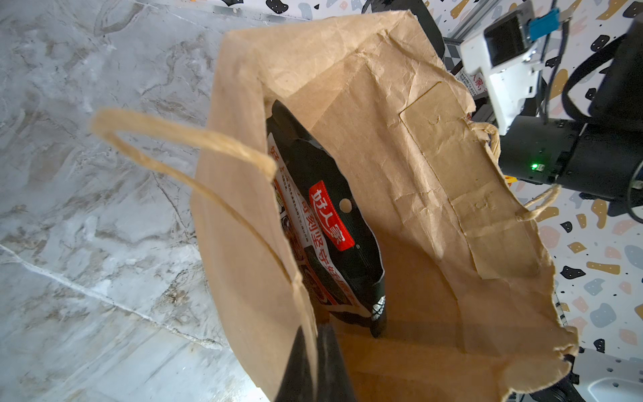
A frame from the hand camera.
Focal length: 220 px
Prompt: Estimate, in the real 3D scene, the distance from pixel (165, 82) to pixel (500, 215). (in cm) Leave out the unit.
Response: 46.8

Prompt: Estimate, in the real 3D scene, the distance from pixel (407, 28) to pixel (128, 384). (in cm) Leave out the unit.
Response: 43.9

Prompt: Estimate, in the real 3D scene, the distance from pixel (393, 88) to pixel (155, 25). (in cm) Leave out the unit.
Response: 42.7

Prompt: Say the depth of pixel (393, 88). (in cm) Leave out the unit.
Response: 18.4

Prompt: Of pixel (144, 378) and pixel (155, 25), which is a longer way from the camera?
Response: pixel (155, 25)

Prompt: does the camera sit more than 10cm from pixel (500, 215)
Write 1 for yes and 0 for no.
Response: 1

